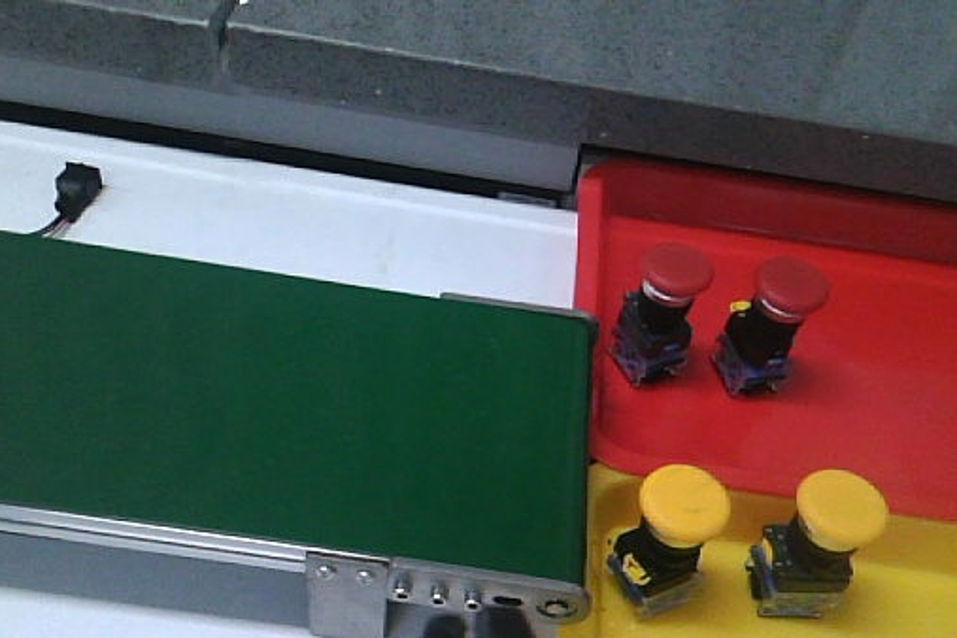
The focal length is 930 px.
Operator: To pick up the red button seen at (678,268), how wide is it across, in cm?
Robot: ~3.4 cm.
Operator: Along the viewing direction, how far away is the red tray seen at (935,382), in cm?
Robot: ~54.5 cm.
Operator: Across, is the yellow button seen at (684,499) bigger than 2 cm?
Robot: Yes.
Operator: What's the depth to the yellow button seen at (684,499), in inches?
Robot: ~15.1 in.
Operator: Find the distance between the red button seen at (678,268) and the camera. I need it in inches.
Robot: ~18.5 in.
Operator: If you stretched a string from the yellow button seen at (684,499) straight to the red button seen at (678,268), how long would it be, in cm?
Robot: ~14.1 cm.
